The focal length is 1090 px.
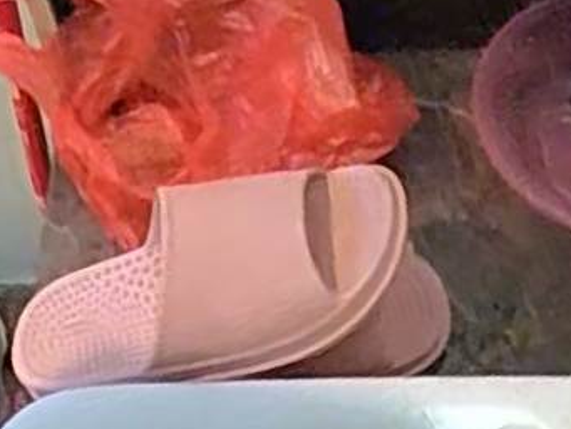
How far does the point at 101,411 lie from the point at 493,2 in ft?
1.273

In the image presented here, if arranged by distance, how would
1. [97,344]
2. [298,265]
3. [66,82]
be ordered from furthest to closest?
1. [66,82]
2. [97,344]
3. [298,265]

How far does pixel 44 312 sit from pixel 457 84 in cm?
33.6

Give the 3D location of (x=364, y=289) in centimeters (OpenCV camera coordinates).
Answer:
(4.2, 4.0, 58.9)

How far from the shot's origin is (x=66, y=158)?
2.350 ft

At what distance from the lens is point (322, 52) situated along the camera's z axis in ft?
2.185

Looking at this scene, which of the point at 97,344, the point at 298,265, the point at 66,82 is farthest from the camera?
the point at 66,82

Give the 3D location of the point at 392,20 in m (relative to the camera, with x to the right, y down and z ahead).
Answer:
(0.077, -0.140, 0.783)

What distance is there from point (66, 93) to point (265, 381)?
0.263 m

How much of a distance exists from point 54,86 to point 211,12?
0.135m

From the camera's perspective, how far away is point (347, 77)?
2.147 feet

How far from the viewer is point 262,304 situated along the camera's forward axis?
0.590 meters

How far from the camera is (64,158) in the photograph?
2.352 ft

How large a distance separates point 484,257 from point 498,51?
15.7 centimetres

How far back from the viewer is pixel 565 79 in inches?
30.63

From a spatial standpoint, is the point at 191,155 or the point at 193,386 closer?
the point at 193,386

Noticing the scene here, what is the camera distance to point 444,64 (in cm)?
79.3

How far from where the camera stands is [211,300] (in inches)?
23.21

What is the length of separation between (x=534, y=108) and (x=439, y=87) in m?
0.071

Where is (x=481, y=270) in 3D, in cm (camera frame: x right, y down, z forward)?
(12.9, 3.7, 72.2)

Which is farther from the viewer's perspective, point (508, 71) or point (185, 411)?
point (508, 71)

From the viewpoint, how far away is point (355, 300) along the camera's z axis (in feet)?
1.940
